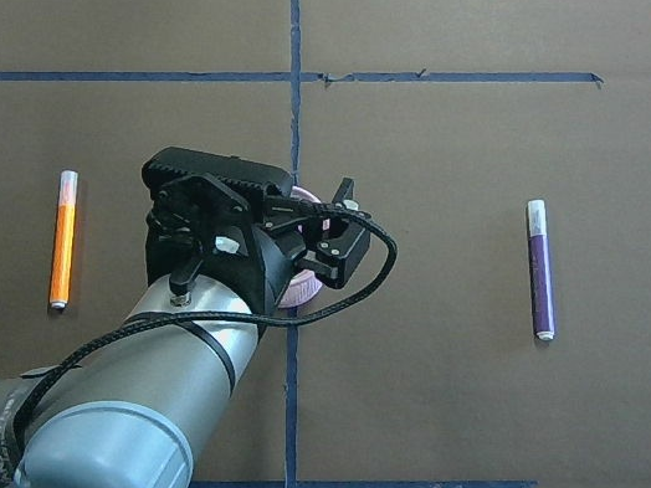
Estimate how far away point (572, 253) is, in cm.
83.1
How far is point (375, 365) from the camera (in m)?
0.793
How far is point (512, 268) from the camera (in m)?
0.826
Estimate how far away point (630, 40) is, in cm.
91.8
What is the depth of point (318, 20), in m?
0.923
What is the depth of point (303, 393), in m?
0.785
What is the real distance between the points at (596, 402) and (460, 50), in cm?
37.4
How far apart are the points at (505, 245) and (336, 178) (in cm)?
17.6
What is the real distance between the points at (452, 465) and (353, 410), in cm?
9.9
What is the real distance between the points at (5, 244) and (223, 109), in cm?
24.8
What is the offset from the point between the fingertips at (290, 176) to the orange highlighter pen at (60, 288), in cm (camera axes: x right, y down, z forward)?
-21.8, 10.3, 13.4
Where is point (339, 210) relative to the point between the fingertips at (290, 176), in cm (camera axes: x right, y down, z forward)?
3.7, 2.4, -5.5
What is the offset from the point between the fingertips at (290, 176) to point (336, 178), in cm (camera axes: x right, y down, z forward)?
4.0, 0.0, 18.3
